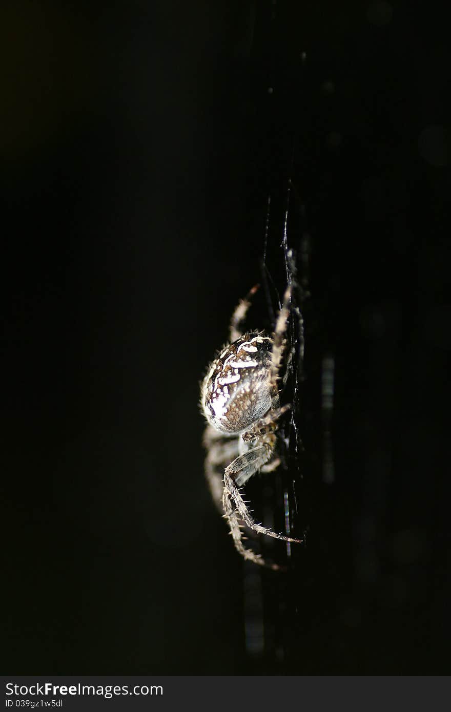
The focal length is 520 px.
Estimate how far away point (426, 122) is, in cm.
5.5
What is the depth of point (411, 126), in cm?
5.6
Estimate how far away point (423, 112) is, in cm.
5.5
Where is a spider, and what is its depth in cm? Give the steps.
Position in the image: (243, 419)
Opposite edges: (237, 549), (253, 287)
Apparent size = √((253 - 237)² + (549 - 287)²) = 262 px
Physical size ≈ 2.2 cm
Distance from the camera = focal length · physical size / apparent size = 520 · 2.2 / 262 = 4.4 cm
